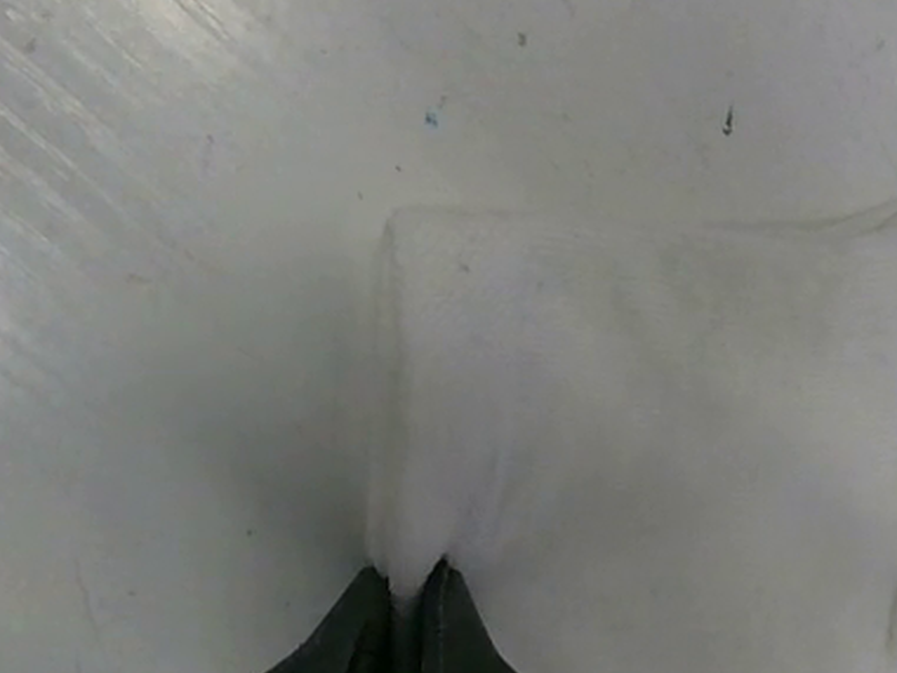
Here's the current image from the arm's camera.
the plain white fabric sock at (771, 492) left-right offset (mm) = right by 63
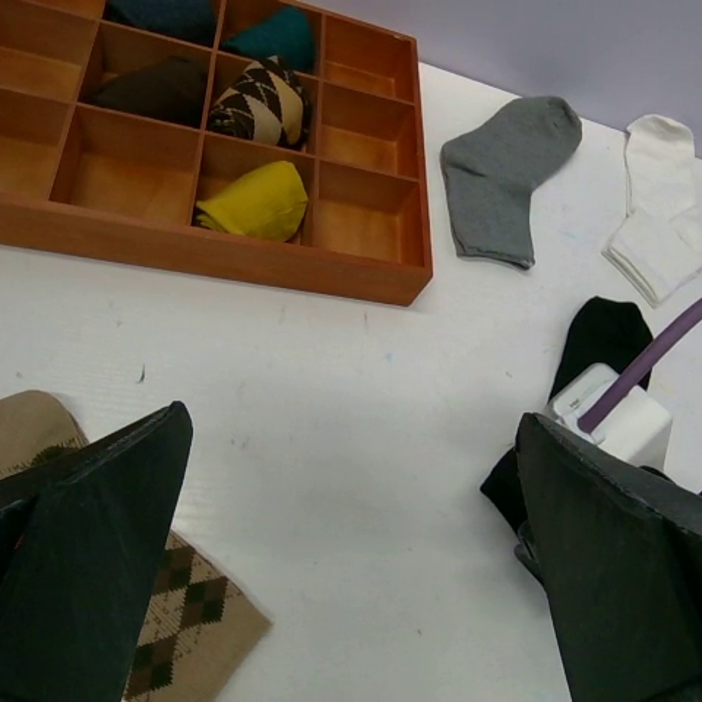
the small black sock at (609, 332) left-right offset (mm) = right by 209
